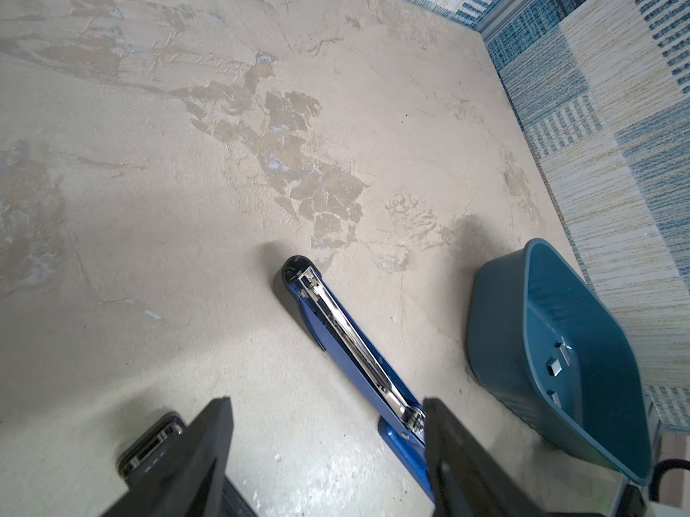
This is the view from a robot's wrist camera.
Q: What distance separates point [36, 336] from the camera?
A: Approx. 13.3 centimeters.
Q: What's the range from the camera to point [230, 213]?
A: Approx. 20.4 centimeters.
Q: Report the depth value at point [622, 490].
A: Approx. 42.2 centimeters.
